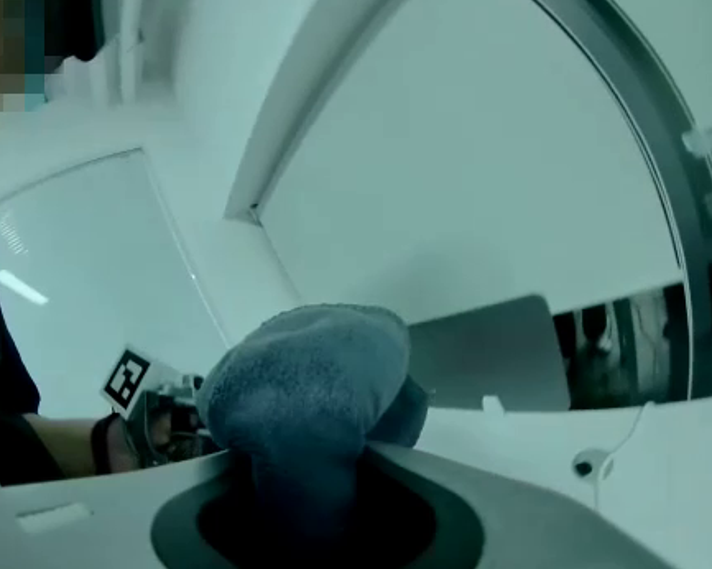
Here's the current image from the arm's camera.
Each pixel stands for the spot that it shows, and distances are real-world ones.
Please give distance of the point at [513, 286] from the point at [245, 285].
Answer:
1.016 m
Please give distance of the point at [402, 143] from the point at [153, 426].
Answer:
0.693 m
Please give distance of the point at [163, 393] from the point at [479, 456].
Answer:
0.512 m
